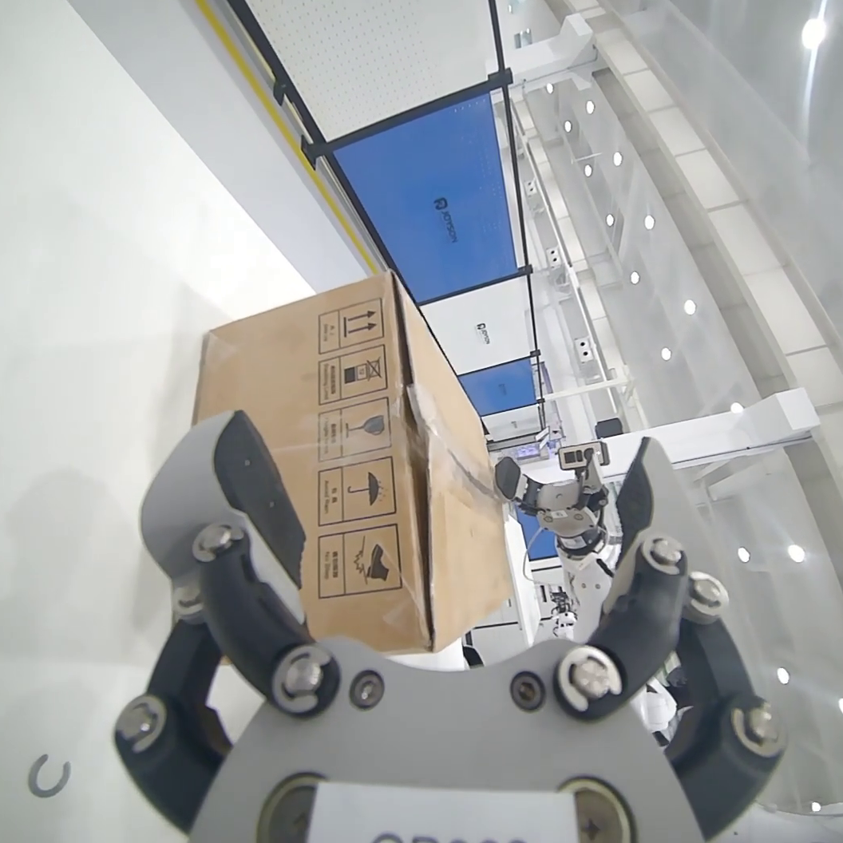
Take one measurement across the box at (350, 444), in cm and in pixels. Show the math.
Physical size ≈ 25.0 cm
Opposite edges: (276, 309), (457, 638)
Apparent size = √((457 - 276)² + (638 - 309)²) = 376 px
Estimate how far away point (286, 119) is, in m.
1.894
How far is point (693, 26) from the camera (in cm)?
479.9
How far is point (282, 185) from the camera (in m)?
1.758
